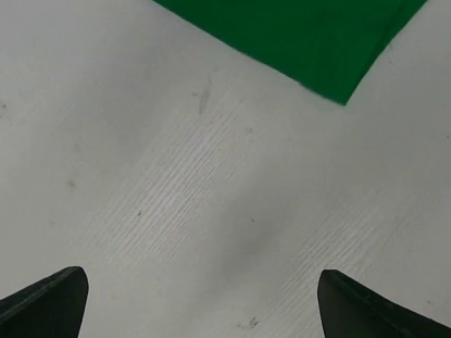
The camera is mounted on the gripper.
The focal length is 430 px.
What advance is still needed to bring the fingertips level with the green cloth @ (x=314, y=19)? Answer: ~242 millimetres
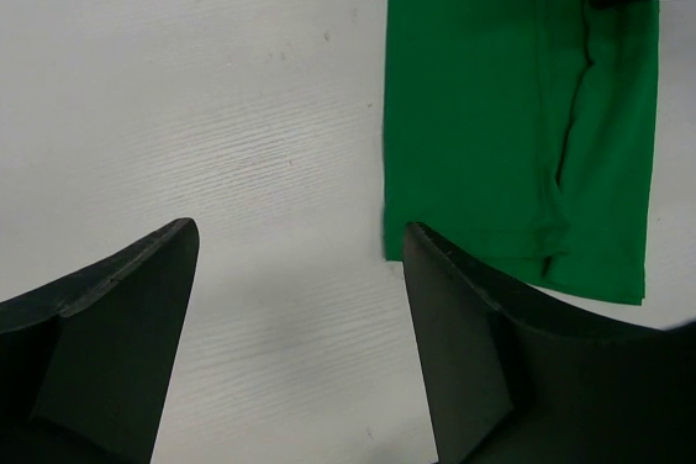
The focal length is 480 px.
What advance is still needed to bring the fingertips level with the green cloth @ (x=521, y=90)? Answer: ~210 millimetres
